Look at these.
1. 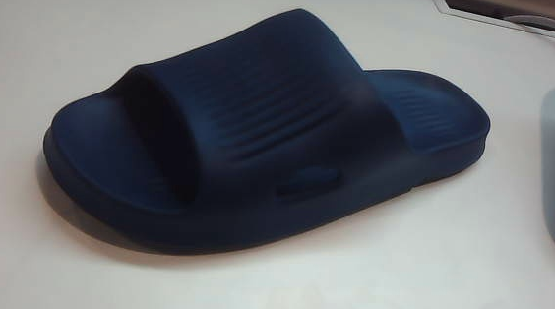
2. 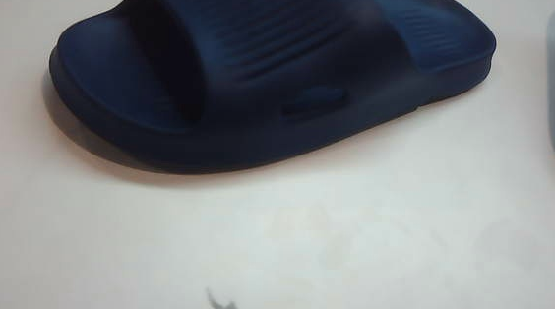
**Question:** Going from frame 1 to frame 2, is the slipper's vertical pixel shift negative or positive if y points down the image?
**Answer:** Negative

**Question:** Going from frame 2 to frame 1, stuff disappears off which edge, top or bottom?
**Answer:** Bottom

